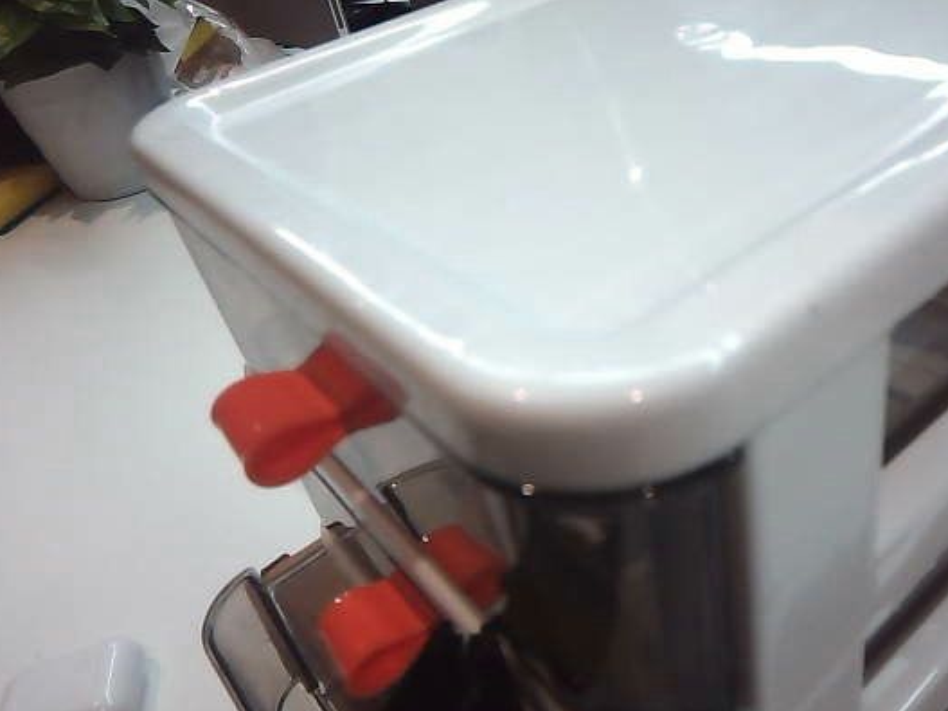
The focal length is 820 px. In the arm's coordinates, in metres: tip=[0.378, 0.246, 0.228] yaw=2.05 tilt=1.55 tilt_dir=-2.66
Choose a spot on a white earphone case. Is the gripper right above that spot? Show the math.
White earphone case: pixel (67, 702)
Where the gripper would land: (468, 657)
Offset right in the picture ≈ -0.208 m
Offset up in the picture ≈ 0.131 m, after correcting for the viewing angle (in raw pixels, the point is below the landing spot)
Picture right, in the arm's axes = (cos(yaw), sin(yaw)) = (cos(2.05), sin(2.05)) = (-0.461, 0.887)
Picture up, in the arm's axes = (-sin(yaw), cos(yaw)) = (-0.887, -0.461)
Move = offset right × picture right + offset up × picture up = -0.208 × (-0.461, 0.887) + 0.131 × (-0.887, -0.461) = (-0.020, -0.245) m
Goal = tip + move = (0.378, 0.246) + (-0.020, -0.245) = (0.358, 0.001) m
Distance to move = √((-0.020)² + (-0.245)²) = 0.246 m
Lined up (within 0.02 m)? 0.246 ≥ 0.02, so no
